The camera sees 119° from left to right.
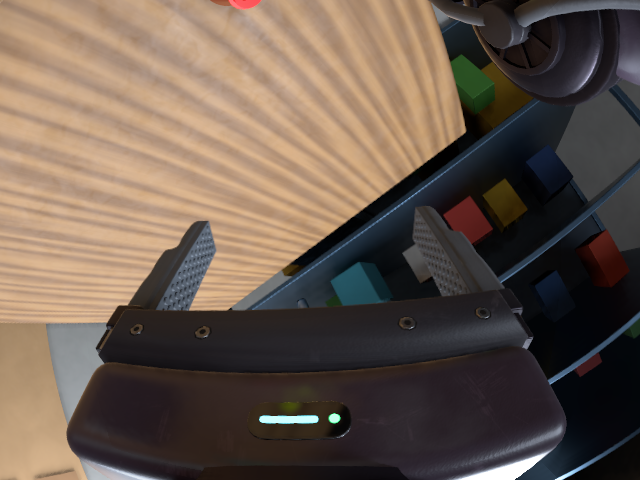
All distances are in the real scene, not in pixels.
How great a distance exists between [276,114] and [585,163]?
10.126 feet

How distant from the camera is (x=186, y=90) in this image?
405 mm

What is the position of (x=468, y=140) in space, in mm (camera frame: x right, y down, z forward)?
(1444, -967, 2643)

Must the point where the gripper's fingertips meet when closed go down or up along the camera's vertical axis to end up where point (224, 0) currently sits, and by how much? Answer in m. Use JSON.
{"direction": "up", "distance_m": 0.235}

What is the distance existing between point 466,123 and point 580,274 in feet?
5.45

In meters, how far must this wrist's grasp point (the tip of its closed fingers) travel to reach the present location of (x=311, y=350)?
0.10

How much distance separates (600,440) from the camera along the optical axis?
2.739 feet

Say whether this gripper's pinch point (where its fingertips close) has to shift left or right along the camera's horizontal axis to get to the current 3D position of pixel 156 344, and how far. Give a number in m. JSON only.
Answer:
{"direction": "left", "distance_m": 0.037}

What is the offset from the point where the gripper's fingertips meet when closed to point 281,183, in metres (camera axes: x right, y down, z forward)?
(-0.091, -0.134, 0.582)

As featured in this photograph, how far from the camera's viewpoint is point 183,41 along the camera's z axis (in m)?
0.33

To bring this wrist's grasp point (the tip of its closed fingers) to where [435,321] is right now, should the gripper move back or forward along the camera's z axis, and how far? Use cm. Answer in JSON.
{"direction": "back", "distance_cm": 9.4}

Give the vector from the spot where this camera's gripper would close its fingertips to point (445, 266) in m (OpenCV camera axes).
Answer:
(0.056, 0.017, -0.045)

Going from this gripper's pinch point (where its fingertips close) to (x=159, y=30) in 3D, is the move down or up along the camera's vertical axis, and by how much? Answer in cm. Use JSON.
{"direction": "up", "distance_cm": 26.9}

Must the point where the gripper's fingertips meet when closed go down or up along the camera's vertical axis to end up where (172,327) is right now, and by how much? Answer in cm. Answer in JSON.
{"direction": "down", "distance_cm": 2.9}

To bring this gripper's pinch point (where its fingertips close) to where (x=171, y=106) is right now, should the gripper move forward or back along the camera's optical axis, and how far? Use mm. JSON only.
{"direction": "forward", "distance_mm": 252}

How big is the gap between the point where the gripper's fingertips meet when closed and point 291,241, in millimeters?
910

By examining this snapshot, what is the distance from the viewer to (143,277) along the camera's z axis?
80.1cm

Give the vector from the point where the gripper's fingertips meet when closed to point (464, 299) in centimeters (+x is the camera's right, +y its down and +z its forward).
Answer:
(4.3, 2.2, -8.9)

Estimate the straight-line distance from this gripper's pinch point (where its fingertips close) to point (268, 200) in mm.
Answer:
641

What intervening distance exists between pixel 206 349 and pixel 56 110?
47.2 cm
